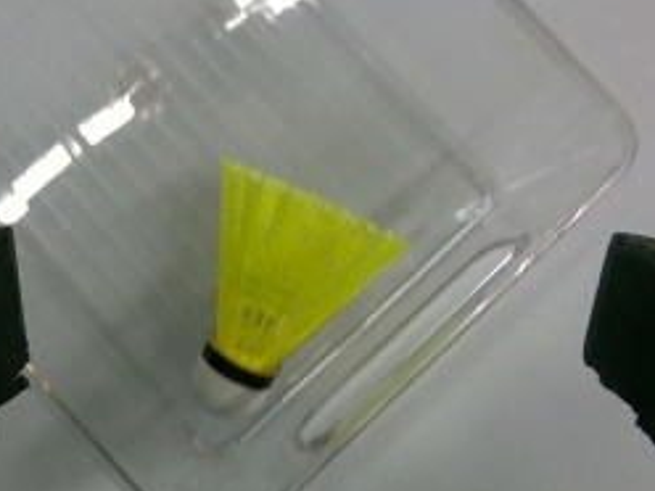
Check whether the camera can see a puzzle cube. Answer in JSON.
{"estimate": false}
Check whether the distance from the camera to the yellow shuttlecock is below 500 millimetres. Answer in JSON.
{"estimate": true}
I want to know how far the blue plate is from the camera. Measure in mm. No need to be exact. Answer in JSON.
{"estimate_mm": null}
